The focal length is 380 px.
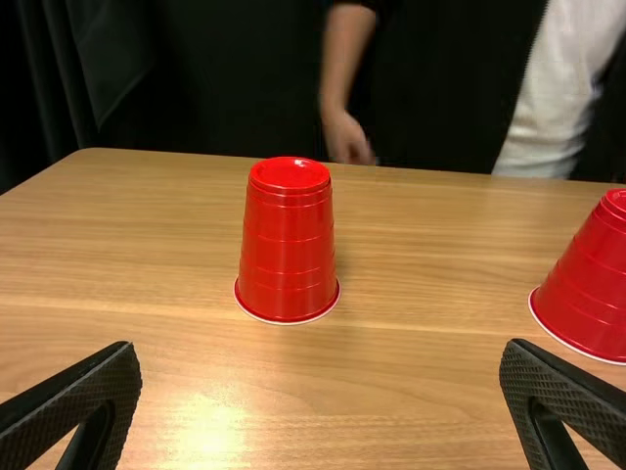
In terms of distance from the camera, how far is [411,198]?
1.716 ft

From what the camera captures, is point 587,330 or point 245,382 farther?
point 587,330

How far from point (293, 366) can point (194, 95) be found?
1.710 feet

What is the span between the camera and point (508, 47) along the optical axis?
0.559 meters

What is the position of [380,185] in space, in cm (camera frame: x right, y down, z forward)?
(9.3, -6.9, 55.2)

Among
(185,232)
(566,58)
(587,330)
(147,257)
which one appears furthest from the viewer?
(566,58)

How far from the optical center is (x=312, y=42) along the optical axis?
601 mm

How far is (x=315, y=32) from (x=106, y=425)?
0.634 m

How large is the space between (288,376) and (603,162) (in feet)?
2.144

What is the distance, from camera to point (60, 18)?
0.579m

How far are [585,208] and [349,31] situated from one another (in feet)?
1.404

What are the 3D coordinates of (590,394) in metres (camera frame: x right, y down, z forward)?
(0.044, 0.026, 0.061)

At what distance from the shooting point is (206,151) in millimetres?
687

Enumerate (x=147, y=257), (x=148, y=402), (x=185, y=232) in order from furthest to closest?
1. (x=185, y=232)
2. (x=147, y=257)
3. (x=148, y=402)

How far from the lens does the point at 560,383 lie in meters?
0.065

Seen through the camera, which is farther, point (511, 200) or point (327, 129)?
point (327, 129)

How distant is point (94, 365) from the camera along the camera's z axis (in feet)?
0.235

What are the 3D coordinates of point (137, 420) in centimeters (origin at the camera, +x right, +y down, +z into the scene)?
(-11.0, 11.5, 23.3)

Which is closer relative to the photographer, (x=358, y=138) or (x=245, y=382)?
(x=245, y=382)

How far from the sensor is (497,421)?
24.7 centimetres

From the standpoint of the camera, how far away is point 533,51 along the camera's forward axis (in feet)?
1.828

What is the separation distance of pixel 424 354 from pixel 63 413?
0.268 metres

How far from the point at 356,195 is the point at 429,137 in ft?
0.671
